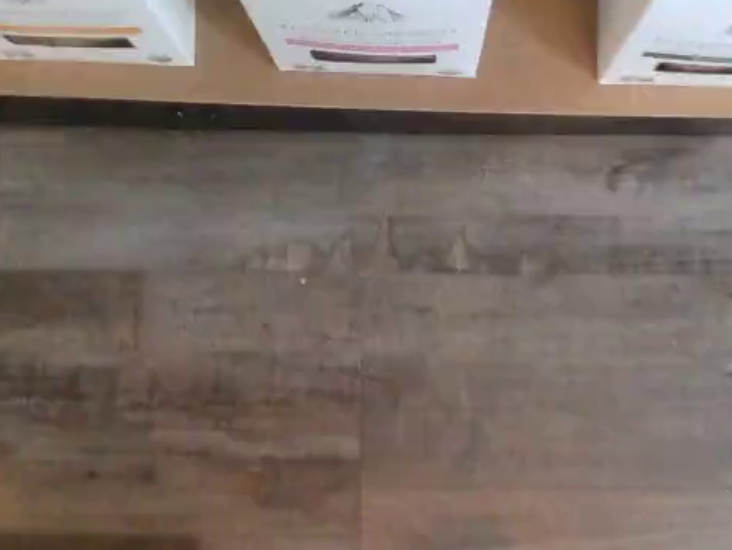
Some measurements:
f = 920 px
The camera is separated from the surface at (x=440, y=51) by 514 mm.
The distance from the camera to the surface at (x=553, y=526) is 603 mm.
The surface at (x=253, y=474) lies at a distance from the surface at (x=452, y=130) of about 268 mm.
From the viewpoint of this photo, the surface at (x=452, y=130) is 634 mm away.
The z-distance from the camera to the surface at (x=173, y=72) is 574 mm.
In camera coordinates, the surface at (x=253, y=474) has a depth of 619 mm.
The estimated distance from the surface at (x=65, y=74) to the surface at (x=173, y=72) is 64 mm.
Measured in 3D, the distance from the surface at (x=440, y=51) to the surface at (x=414, y=451) is 261 mm.
